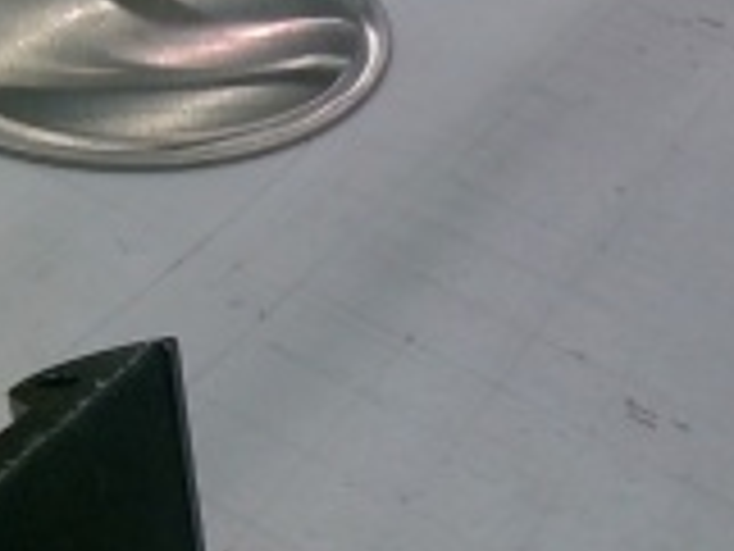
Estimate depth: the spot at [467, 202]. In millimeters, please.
274 millimeters
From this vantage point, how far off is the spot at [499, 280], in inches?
9.9 inches
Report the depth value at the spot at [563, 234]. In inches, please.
10.5 inches
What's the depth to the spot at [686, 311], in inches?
9.8 inches
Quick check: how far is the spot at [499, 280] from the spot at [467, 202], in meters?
0.030 meters
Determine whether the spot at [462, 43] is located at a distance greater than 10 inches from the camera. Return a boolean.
True
